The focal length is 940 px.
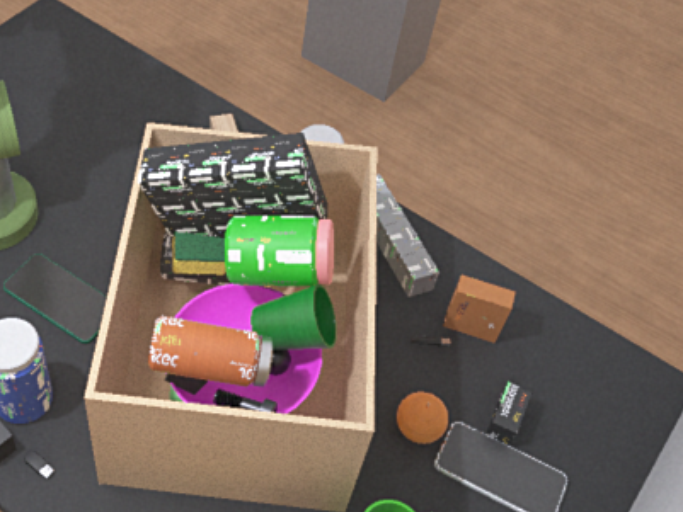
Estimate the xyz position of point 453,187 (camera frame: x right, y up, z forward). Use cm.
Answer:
(26.8, 16.6, 232.7)

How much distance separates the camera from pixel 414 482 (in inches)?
47.32

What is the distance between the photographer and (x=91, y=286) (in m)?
1.292

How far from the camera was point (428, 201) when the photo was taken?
2.290 metres

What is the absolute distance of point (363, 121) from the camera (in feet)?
7.947

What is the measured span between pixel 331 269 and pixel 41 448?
42.4cm

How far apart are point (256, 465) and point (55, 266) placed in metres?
0.443

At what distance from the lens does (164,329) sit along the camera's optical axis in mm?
1024

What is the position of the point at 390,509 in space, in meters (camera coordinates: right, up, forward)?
(0.052, -0.281, 1.080)

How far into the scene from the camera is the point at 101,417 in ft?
3.272

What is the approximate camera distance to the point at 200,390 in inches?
44.92

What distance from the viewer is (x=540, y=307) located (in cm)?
138.7

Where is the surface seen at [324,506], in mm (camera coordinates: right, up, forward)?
(-23, -299, 1153)

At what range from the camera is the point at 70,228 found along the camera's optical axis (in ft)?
4.445
